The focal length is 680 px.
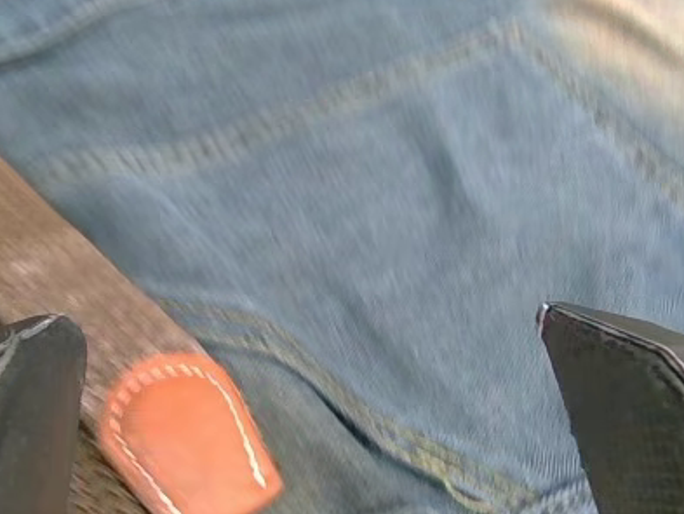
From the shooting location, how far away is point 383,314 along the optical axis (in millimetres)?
201

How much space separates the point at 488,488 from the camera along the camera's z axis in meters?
0.173

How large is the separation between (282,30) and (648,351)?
208 millimetres

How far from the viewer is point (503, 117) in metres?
0.249

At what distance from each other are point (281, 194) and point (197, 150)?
0.031m

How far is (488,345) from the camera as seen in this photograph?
200 millimetres

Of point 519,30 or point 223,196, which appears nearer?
point 223,196

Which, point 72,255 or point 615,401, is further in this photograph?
point 72,255

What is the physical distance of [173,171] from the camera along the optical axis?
213 millimetres

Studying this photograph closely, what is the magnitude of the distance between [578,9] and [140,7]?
0.568 feet

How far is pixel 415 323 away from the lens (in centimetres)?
20.1

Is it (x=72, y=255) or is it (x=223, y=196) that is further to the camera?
(x=223, y=196)

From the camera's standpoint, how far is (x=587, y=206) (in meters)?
0.232

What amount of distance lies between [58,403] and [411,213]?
153 mm

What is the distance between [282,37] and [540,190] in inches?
4.21

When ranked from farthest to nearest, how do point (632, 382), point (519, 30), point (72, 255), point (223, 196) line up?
point (519, 30), point (223, 196), point (72, 255), point (632, 382)

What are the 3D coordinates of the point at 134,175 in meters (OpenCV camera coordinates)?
(-0.064, -0.025, 0.208)

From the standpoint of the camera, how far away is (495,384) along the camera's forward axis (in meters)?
0.193

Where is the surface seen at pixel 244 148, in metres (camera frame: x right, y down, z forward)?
(-0.032, -0.036, 0.225)

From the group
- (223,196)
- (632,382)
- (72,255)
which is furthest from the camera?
(223,196)

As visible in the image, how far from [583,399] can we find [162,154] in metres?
0.159

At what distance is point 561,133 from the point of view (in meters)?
0.249

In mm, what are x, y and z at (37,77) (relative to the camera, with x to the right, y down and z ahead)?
(-102, -60, 221)
